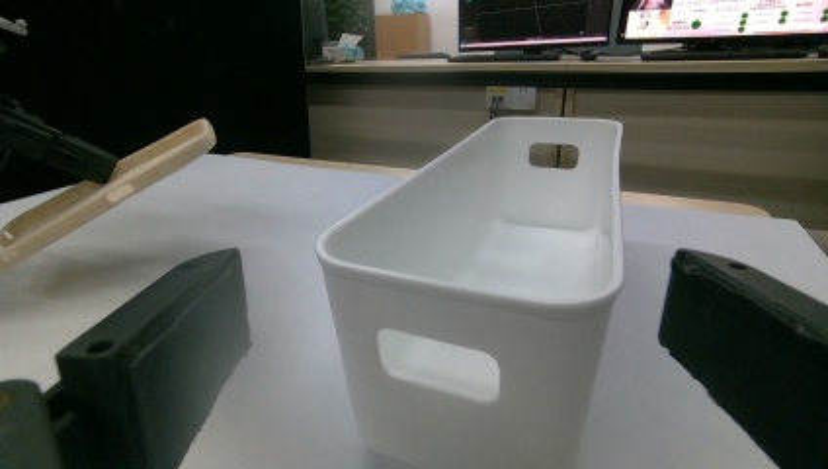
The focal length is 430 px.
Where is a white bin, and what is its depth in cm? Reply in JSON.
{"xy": [473, 268], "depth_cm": 31.8}
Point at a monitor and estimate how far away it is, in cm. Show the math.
Location: (504, 24)
Endpoints: (459, 26), (610, 26)
Apparent size = 610 - 459 = 151 px
Real size ≈ 59.1 cm
Depth = focal length * real size / apparent size = 430 * 59.1 / 151 = 168.3 cm
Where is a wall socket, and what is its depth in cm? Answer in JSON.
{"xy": [516, 102], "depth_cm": 145.6}
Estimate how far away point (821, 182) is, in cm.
122.8
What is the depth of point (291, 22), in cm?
134.5
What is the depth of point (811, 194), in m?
1.249
